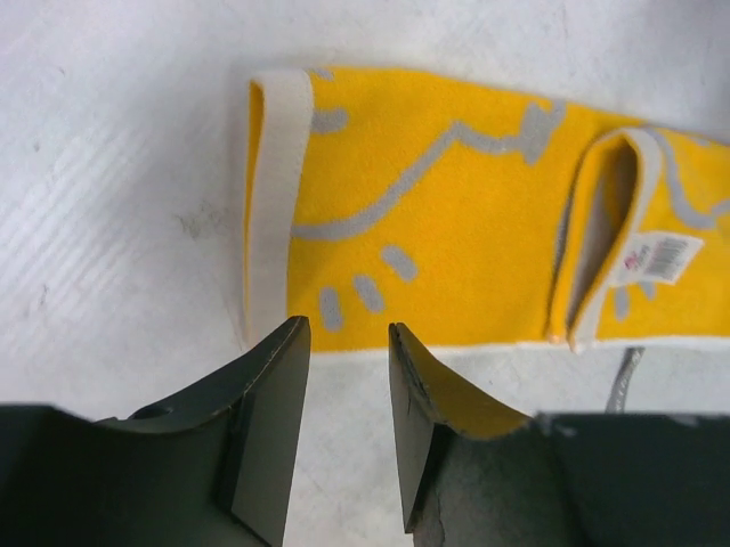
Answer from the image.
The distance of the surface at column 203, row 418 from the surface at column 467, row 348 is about 18.1cm.
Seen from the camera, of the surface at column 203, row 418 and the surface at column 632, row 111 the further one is the surface at column 632, row 111.
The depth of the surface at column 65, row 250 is 16.0cm.
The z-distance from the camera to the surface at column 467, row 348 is 23.1cm.
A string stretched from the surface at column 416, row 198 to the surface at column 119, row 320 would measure 13.1cm.
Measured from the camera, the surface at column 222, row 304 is 18.5cm away.
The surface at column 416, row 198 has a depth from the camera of 19.5cm.
